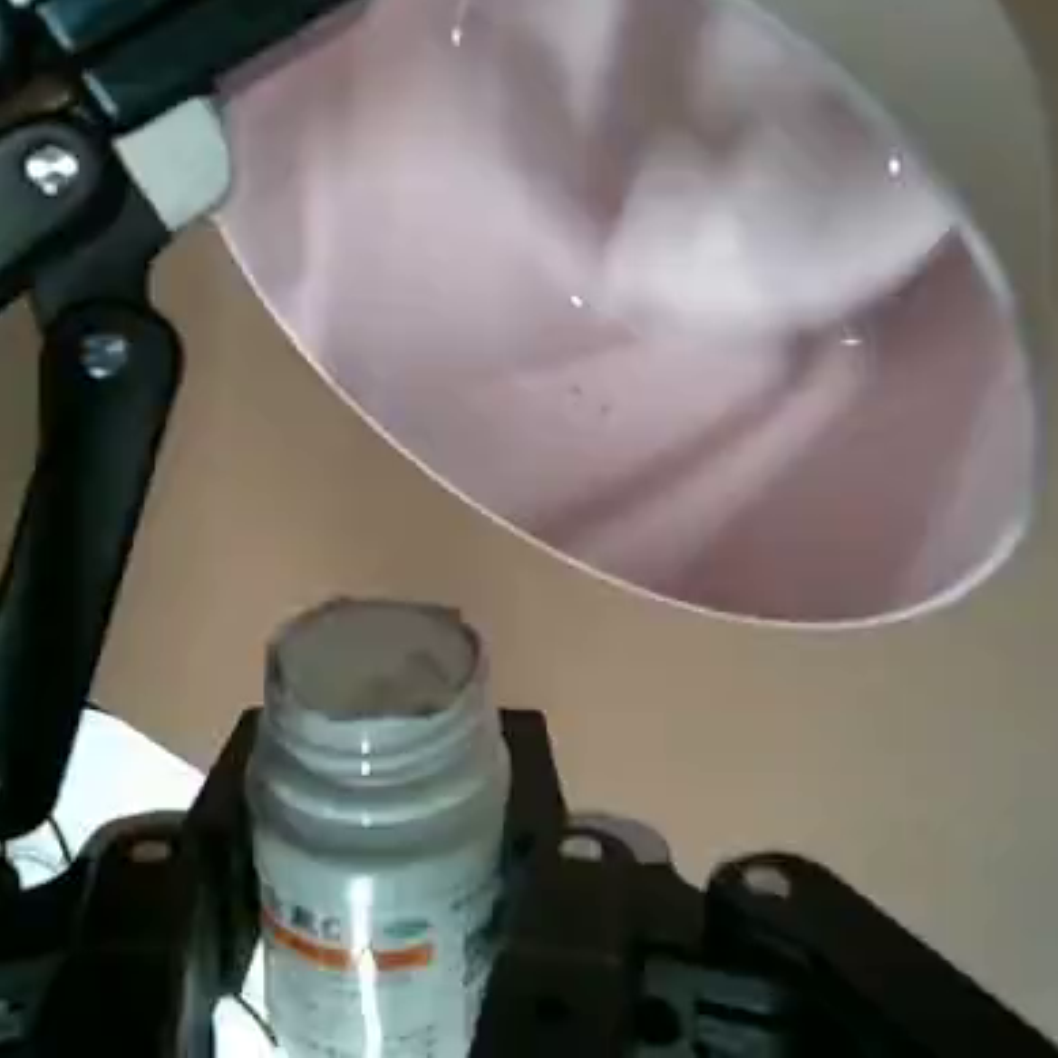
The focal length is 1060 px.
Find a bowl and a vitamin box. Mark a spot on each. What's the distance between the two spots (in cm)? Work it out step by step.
Bowl: pixel (667, 297), depth ≈ 20.5 cm
Vitamin box: pixel (363, 765), depth ≈ 11.6 cm
Gap across the image ≈ 8.0 cm
Depth gap = 20.5 - 11.6 = 8.9 cm
Total distance = sqrt(gap across the image^2 + depth gap^2) = sqrt(8.0^2 + 8.9^2) = 12.0 cm
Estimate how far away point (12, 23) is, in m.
0.108
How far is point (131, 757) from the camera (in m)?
0.733
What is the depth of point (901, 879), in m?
0.424
